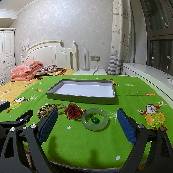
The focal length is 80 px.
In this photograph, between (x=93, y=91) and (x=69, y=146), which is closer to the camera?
(x=69, y=146)

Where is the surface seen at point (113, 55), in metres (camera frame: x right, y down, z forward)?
(0.411, -0.479, 1.143)

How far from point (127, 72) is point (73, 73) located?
34.47 inches

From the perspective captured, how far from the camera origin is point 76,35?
4.386ft

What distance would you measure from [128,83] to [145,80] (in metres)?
0.152

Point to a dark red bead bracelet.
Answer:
(40,114)

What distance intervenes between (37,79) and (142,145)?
1.485 m

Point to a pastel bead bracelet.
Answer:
[60,106]

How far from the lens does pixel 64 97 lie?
319mm

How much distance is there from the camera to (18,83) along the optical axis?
1119 mm

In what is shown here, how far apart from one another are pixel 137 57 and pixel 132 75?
0.458m

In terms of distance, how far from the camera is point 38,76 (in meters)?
1.211

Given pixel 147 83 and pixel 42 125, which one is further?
pixel 147 83

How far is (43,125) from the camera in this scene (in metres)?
0.072

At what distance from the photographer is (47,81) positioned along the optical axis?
0.558 meters

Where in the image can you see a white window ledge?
[160, 82]

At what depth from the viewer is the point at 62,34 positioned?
134.3 cm

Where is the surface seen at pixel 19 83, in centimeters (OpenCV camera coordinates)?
(-115.4, -5.3, 107.4)

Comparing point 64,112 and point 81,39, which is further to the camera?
point 81,39

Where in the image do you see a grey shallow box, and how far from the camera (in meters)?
(81, 98), 0.302 meters

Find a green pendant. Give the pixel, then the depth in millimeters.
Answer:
[95,119], 222 millimeters

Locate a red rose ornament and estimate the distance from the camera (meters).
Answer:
[73,110], 0.237 meters

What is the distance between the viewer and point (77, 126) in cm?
20.8
